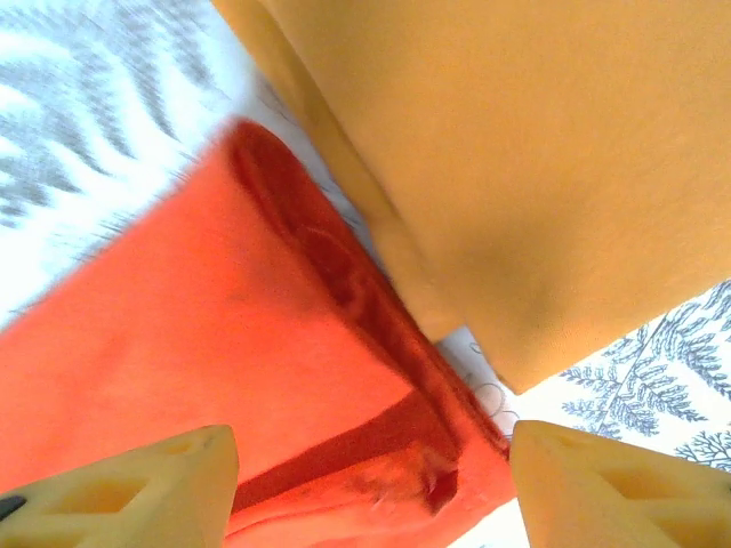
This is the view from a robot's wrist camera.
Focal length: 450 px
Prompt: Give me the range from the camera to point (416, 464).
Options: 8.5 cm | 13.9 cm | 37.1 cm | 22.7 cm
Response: 13.9 cm

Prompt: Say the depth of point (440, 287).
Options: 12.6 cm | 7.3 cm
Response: 12.6 cm

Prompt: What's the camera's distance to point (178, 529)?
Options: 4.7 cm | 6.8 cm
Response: 6.8 cm

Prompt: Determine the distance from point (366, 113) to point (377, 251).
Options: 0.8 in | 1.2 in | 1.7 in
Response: 1.7 in

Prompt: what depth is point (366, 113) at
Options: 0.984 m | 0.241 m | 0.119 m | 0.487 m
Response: 0.119 m

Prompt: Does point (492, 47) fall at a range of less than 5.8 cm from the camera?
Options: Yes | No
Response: No

